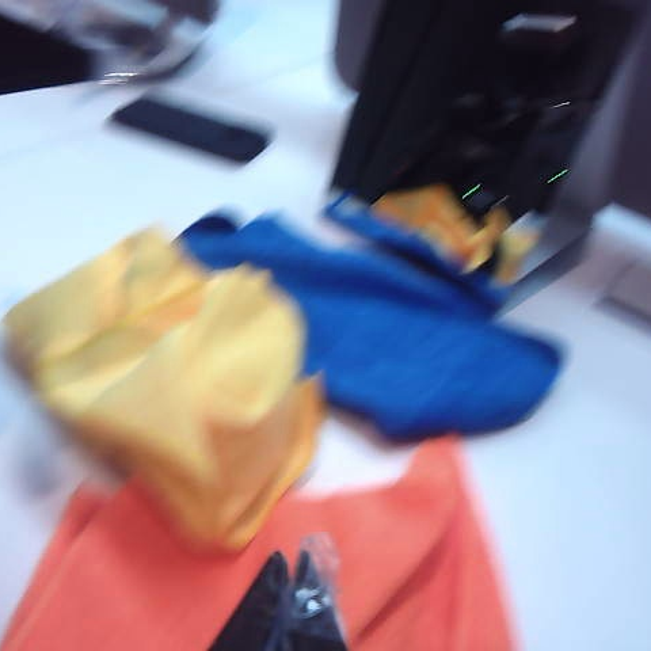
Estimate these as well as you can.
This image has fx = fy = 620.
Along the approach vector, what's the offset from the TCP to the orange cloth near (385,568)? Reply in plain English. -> The fingertips would draw level with the orange cloth near (385,568) after a forward move of 4.8 in.
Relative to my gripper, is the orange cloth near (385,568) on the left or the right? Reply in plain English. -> Horizontally, the orange cloth near (385,568) is offset from the gripper to the right.
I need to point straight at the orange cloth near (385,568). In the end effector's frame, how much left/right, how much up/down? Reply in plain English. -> To line the gripper up with the orange cloth near (385,568) in its own frame, it should move 0.9 in right and 6.4 in down.
